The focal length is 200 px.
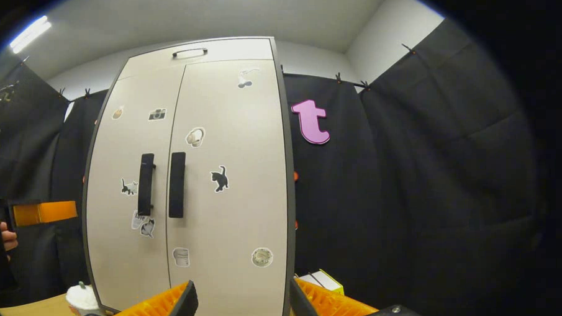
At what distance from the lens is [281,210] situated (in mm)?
395

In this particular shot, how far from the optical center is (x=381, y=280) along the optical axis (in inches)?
29.39

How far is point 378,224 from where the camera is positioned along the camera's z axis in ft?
2.913

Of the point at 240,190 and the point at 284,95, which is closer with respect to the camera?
the point at 240,190

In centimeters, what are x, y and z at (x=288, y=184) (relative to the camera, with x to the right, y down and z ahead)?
(1.6, 6.1, 41.6)

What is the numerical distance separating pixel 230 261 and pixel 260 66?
57.7 centimetres

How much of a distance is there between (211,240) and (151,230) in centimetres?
14.5

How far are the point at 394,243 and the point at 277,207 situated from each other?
0.784 metres

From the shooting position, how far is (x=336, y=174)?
0.968m

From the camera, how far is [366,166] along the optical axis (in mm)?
996

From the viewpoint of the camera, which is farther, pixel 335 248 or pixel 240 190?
pixel 335 248

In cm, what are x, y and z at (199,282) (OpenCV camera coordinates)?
(-16.2, 29.9, 31.8)

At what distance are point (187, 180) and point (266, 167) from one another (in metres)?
0.173

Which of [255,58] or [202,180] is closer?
[202,180]

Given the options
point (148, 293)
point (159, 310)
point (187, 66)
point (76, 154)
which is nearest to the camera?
point (159, 310)

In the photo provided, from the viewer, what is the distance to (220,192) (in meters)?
0.390

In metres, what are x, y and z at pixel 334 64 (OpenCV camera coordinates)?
(0.619, -1.142, 1.882)

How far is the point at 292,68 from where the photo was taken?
5.720 feet

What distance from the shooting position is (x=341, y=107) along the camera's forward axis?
1120 millimetres

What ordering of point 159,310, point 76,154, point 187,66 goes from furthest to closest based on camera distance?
point 76,154
point 187,66
point 159,310

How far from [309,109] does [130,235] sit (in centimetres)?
101.6

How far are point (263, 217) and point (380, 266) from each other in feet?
2.767

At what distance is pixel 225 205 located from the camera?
0.382 metres
